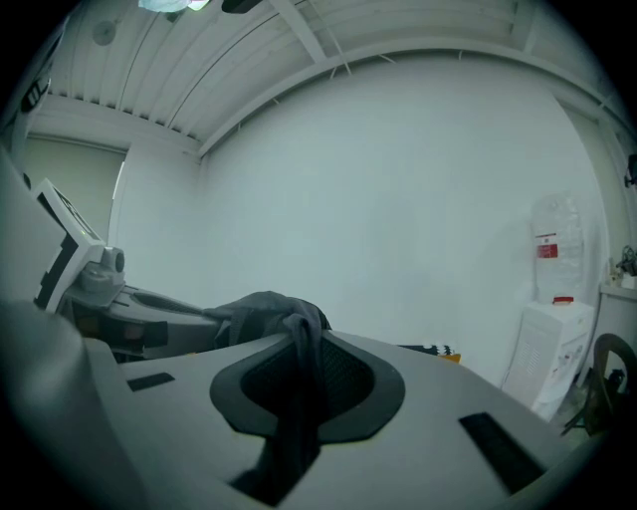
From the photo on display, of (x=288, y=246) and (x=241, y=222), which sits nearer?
(x=288, y=246)

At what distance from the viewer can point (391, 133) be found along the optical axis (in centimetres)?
73.3

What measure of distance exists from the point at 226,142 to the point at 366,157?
5.840 ft

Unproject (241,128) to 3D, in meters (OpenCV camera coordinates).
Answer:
(-0.925, -1.479, 1.352)

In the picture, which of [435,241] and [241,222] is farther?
[241,222]

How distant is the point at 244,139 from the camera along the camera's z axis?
1.296 m

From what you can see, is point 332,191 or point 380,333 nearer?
point 380,333

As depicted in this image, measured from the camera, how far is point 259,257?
109.8 cm

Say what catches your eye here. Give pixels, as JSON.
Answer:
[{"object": "white water dispenser", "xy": [548, 349]}]

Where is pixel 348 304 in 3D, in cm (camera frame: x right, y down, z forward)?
(16.7, 28.8, 81.2)

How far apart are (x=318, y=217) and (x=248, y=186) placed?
786 millimetres

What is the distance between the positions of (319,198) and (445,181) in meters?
0.733

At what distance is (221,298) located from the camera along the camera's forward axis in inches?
50.47

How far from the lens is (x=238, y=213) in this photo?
122.7cm

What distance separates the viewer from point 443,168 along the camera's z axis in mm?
610

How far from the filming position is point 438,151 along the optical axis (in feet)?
2.022

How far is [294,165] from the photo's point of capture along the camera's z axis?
3.320 ft

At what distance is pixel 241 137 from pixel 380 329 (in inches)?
85.83
